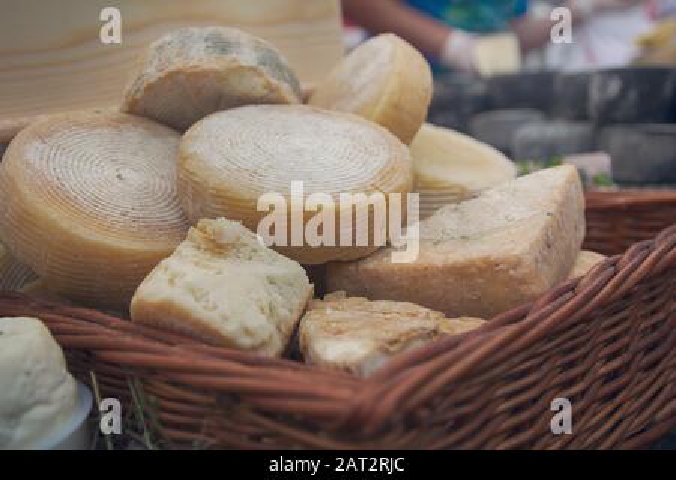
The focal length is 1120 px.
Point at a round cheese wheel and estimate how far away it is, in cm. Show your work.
Position in the image: (284, 162)
Opposite edges: (182, 162), (410, 177)
Size in the image = √((410 − 182)² + (177 − 162)²) = 228 px
Real size ≈ 17.6 cm
Distance from the camera = focal length × real size / size in the image = 1120 × 17.6 / 228 = 86.5 cm
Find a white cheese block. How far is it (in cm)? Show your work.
Position in the image: (482, 249)
Opposite edges: (329, 288), (582, 213)
Size in the image = √((582 − 329)² + (288 − 213)²) = 264 px
Real size ≈ 19.8 cm
Distance from the camera = focal length × real size / size in the image = 1120 × 19.8 / 264 = 84.0 cm
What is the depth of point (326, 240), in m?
0.840
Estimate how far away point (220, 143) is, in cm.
86.3
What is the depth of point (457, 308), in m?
0.837
